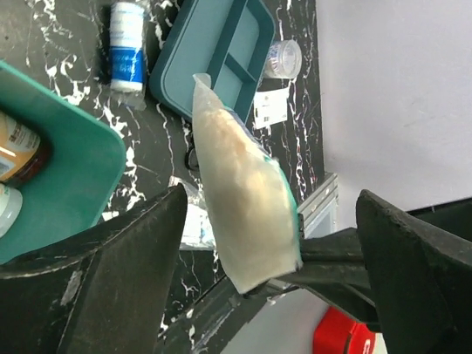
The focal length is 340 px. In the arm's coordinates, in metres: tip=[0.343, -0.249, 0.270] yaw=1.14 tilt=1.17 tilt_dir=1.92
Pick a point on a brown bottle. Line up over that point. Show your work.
Brown bottle: at (26, 153)
Where the gripper would land: (36, 148)
Gap right in the image ≈ -0.008 m
Gap up in the image ≈ -0.002 m
Image right, in the arm's axes = (cos(yaw), sin(yaw)) = (cos(1.14), sin(1.14)) = (0.418, 0.909)
Image up, in the arm's axes = (-sin(yaw), cos(yaw)) = (-0.909, 0.418)
Move = gap right · image right + gap up · image up = -0.008 · (0.418, 0.909) + (-0.002) · (-0.909, 0.418) = (-0.002, -0.008) m
New position = tip + move = (0.343, -0.249) + (-0.002, -0.008) = (0.341, -0.257) m
Length of the move = √((-0.002)² + (-0.008)²) = 0.008 m
Lined up to begin with (within 0.02 m)? 0.008 < 0.02, so yes
